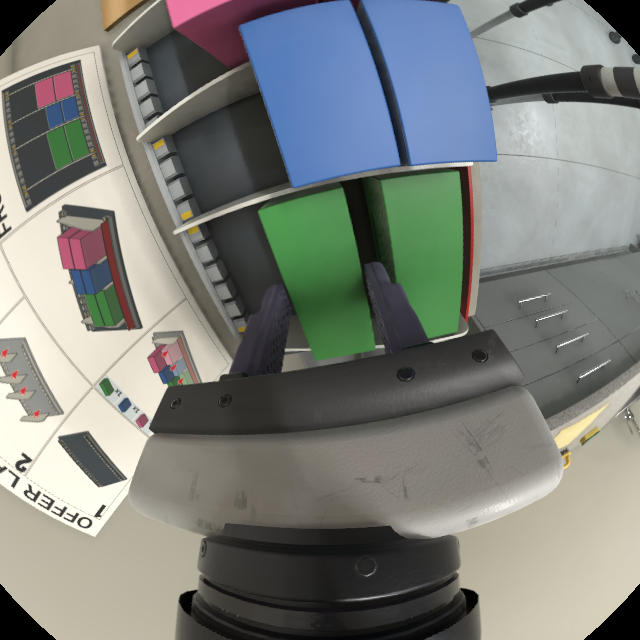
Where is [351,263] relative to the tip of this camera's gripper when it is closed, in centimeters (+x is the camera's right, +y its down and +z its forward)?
(1.3, -1.1, -1.6)

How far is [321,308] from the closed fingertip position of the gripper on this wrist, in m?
0.013

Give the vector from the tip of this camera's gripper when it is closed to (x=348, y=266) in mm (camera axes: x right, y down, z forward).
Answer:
(12, -10, -15)

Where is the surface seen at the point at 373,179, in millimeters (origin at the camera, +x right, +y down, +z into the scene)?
(30, -78, 121)

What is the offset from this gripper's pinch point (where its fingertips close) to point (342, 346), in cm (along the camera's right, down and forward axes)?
(1.2, 3.8, 2.1)

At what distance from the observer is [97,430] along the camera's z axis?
0.498 feet

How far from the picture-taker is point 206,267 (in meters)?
0.199

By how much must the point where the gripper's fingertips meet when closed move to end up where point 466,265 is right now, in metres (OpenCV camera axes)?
(0.109, -0.022, 0.016)

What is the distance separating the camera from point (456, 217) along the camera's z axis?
0.378ft

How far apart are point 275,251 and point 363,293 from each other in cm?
5.7

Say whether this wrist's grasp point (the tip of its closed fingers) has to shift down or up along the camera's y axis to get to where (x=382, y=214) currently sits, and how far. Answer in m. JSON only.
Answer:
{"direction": "up", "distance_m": 0.038}

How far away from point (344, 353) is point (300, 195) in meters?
0.109

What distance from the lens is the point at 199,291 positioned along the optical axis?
24.0 cm

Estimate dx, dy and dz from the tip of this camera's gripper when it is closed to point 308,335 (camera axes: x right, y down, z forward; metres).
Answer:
(-0.012, 0.030, 0.015)

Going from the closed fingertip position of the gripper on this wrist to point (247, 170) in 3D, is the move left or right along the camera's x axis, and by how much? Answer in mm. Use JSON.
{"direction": "left", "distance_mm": 59}

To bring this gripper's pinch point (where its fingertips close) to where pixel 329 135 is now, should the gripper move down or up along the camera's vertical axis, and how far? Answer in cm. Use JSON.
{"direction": "up", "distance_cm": 4.2}

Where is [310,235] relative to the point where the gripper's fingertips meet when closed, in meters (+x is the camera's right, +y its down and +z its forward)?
(-0.009, -0.024, -0.026)

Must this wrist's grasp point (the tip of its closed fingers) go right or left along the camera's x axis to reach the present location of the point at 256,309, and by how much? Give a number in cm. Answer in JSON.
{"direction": "left", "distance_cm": 6.6}

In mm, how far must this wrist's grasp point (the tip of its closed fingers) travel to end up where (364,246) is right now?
72

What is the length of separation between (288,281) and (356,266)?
4.0 cm
